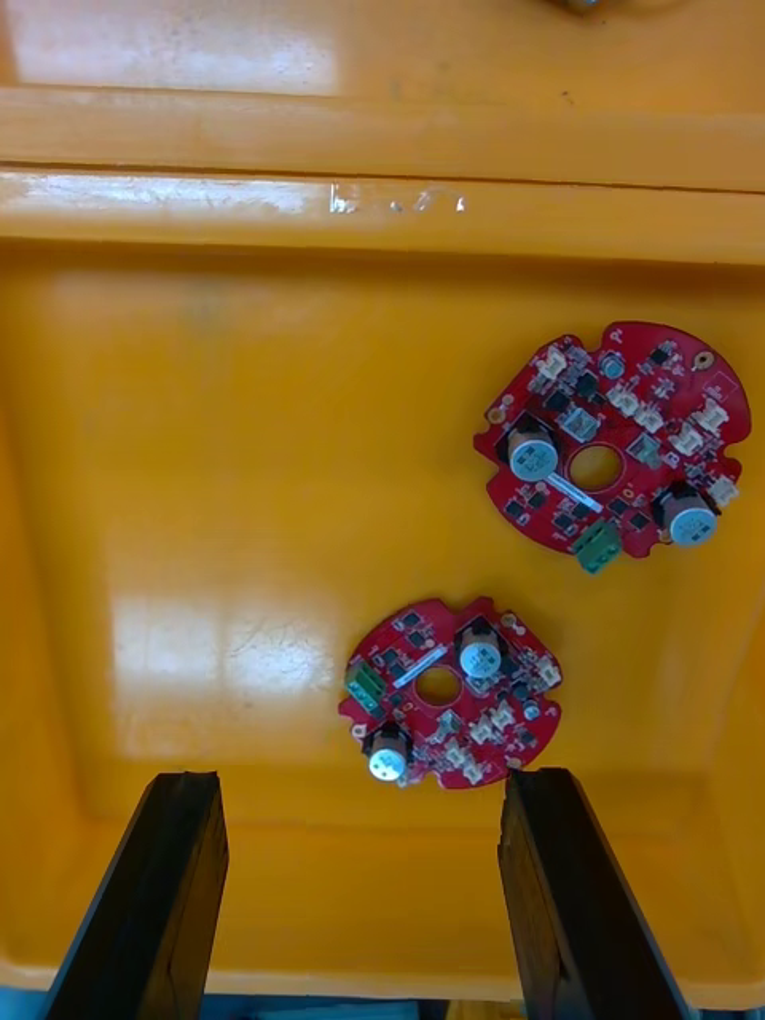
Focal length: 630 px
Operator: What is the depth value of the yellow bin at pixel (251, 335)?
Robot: The distance from the camera to the yellow bin at pixel (251, 335) is 21.8 centimeters.
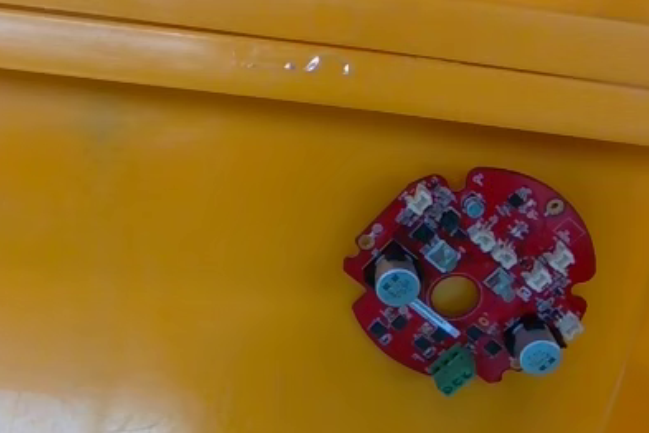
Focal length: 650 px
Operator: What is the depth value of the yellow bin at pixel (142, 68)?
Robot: The distance from the camera to the yellow bin at pixel (142, 68) is 17.0 centimeters.
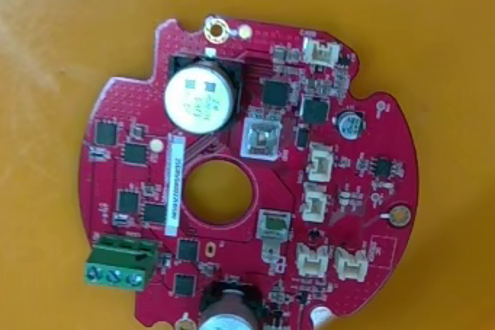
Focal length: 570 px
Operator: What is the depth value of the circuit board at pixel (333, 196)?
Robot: The distance from the camera to the circuit board at pixel (333, 196) is 15.5 centimeters.
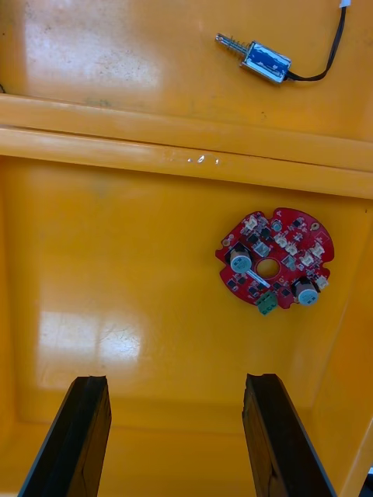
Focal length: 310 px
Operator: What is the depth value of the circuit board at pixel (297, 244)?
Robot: The distance from the camera to the circuit board at pixel (297, 244) is 24.0 centimeters.
